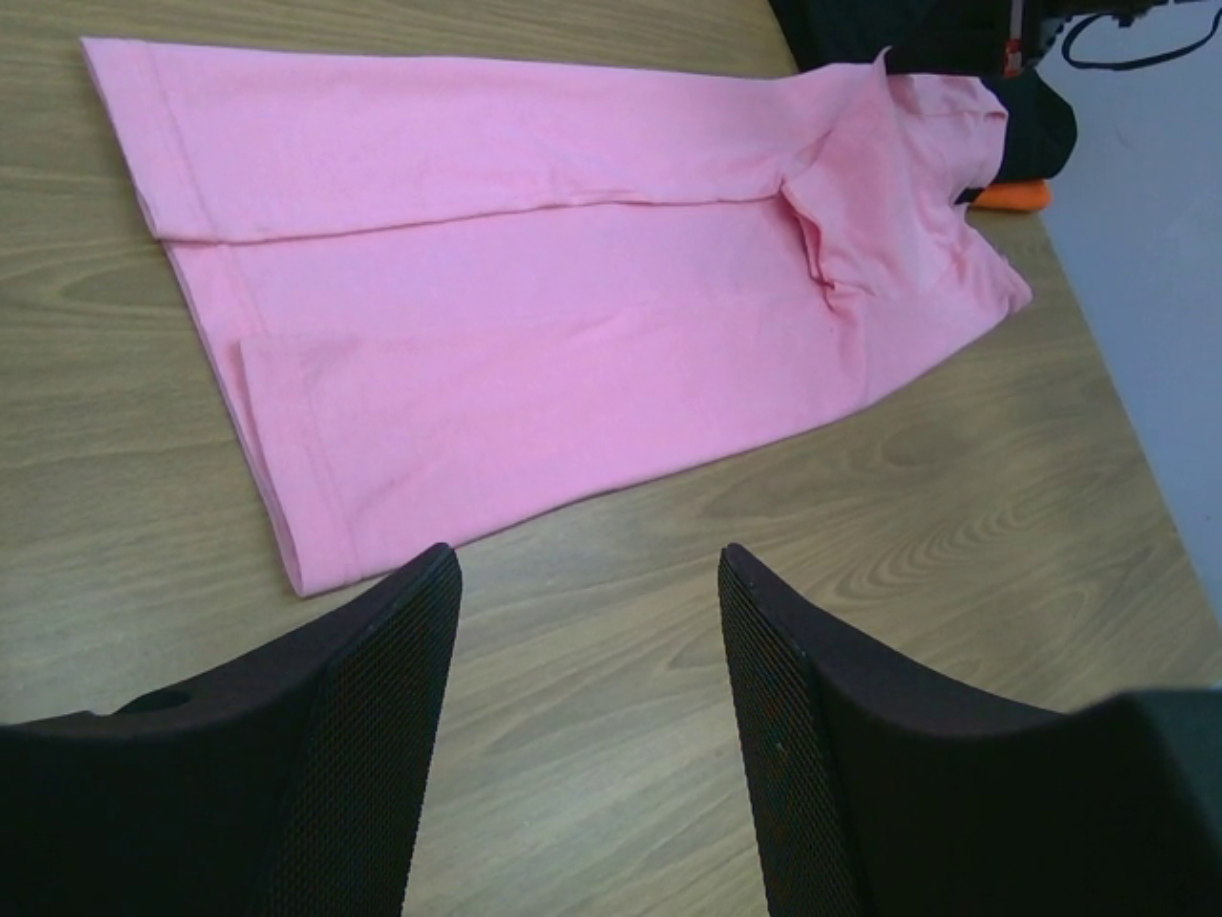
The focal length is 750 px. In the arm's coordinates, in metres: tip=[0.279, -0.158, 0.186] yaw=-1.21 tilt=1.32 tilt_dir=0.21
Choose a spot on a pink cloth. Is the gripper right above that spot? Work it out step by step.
Pink cloth: at (493, 291)
Going straight down, the gripper lands at: (376, 660)
Offset right in the image ≈ 0.036 m
Offset up in the image ≈ 0.181 m
Image right, in the arm's axes = (cos(yaw), sin(yaw)) = (cos(-1.21), sin(-1.21)) = (0.353, -0.936)
Image up, in the arm's axes = (-sin(yaw), cos(yaw)) = (0.936, 0.353)
Move = offset right * image right + offset up * image up = 0.036 * (0.353, -0.936) + 0.181 * (0.936, 0.353) = (0.182, 0.030) m
New position = tip + move = (0.279, -0.158) + (0.182, 0.030) = (0.461, -0.128) m
Distance to move = sqrt(0.182^2 + 0.030^2) = 0.184 m
Lined up (within 0.02 m)? 0.184 >= 0.02, so no
